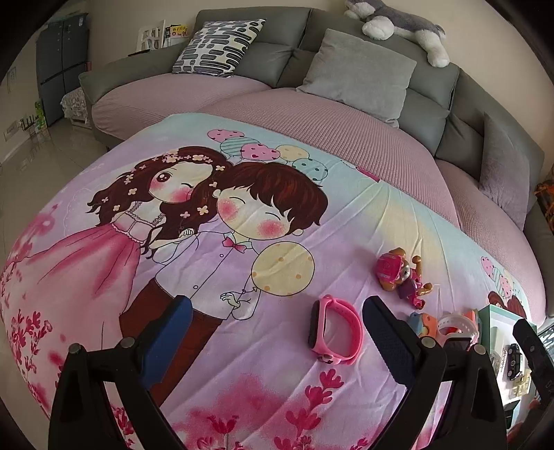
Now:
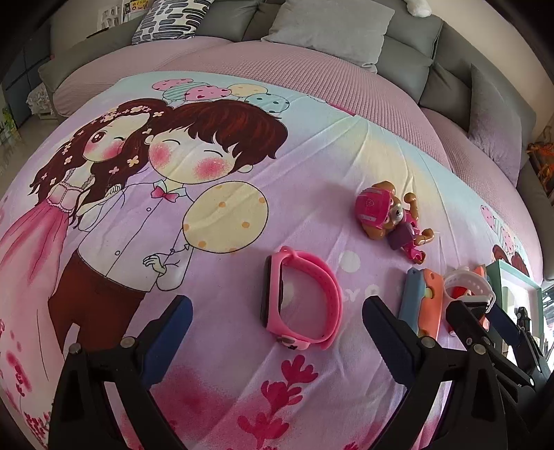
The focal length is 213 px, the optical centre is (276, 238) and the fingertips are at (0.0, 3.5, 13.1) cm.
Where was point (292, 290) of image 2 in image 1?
[330, 325]
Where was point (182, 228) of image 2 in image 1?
[251, 274]
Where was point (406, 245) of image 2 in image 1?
[410, 296]
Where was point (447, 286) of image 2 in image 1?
[441, 326]
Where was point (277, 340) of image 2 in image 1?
[318, 358]
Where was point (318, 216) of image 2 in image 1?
[348, 272]
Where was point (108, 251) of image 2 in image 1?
[187, 284]
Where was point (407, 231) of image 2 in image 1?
[412, 285]
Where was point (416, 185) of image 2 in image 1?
[423, 246]
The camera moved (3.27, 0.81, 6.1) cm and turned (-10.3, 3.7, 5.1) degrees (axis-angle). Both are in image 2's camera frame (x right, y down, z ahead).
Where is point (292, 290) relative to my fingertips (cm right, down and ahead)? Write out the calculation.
In image 1: (330, 325)
Lens distortion: too large to triangulate
Depth by eye ≈ 13.7 cm
Right of the camera ≈ 1.1 cm
Down from the camera ≈ 3.5 cm
Offset = (right, down, depth) − fingertips = (1.1, 3.5, 13.7) − (0.0, 3.5, 13.1) = (1.1, 0.0, 0.6) cm
Would the fingertips close on that exact spot? maybe
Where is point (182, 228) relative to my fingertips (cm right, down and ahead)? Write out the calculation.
In image 1: (251, 274)
Lens distortion: too large to triangulate
Depth by eye ≈ 14.4 cm
Right of the camera ≈ -6.8 cm
Down from the camera ≈ -0.7 cm
Offset = (right, down, depth) − fingertips = (-6.8, -0.7, 14.4) − (0.0, 3.5, 13.1) = (-6.8, -4.2, 1.3) cm
Would the fingertips close on that exact spot? no
